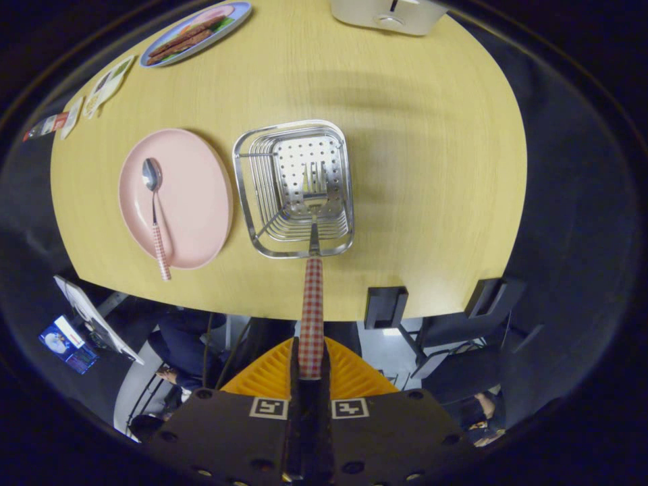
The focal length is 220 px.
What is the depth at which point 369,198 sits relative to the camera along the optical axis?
23.0 centimetres

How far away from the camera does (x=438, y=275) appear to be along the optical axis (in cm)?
27.1

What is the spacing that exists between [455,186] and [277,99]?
0.755ft

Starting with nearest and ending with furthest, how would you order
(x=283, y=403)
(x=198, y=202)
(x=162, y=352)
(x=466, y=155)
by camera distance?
1. (x=283, y=403)
2. (x=466, y=155)
3. (x=198, y=202)
4. (x=162, y=352)

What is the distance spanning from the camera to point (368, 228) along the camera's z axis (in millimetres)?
247

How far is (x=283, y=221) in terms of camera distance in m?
0.233

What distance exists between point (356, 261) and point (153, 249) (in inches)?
11.82

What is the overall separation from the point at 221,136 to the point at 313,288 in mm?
218

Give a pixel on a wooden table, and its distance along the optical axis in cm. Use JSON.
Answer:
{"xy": [420, 148], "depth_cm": 19.9}

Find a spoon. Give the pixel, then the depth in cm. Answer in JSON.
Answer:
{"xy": [154, 216], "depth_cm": 23.0}

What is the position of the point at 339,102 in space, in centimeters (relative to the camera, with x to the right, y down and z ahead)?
(1.8, -16.9, 18.2)

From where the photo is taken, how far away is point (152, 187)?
217 millimetres

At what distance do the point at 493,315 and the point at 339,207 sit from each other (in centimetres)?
95.3

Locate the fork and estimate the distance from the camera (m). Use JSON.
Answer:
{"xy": [312, 298], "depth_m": 0.127}

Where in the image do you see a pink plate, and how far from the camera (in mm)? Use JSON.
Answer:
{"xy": [196, 196], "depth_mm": 234}

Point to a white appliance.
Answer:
(387, 15)

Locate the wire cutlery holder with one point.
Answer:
(258, 182)

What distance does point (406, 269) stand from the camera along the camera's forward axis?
27.0 centimetres

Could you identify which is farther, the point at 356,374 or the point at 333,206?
the point at 333,206

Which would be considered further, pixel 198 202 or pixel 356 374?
pixel 198 202

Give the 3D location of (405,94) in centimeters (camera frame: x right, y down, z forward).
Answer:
(9.1, -18.7, 17.0)

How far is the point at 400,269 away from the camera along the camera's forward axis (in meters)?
0.270

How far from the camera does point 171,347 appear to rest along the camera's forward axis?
2.864ft
